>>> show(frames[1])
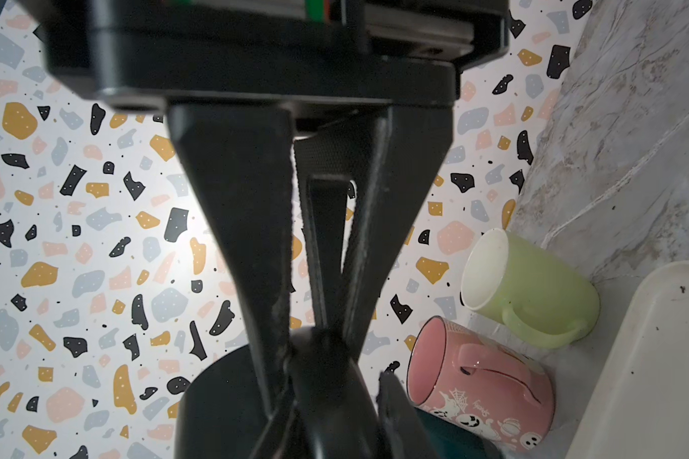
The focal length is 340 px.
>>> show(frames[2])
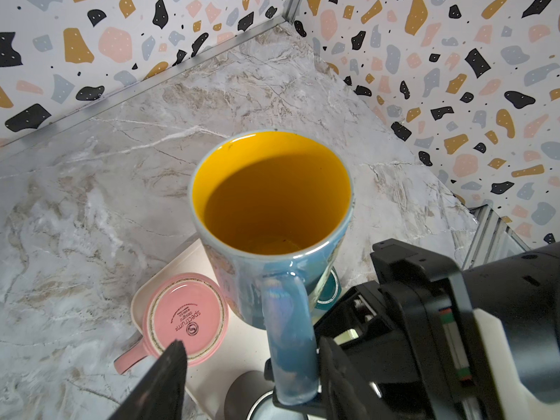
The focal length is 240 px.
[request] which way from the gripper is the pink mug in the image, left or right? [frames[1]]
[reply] right
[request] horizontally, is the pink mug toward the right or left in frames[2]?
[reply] left
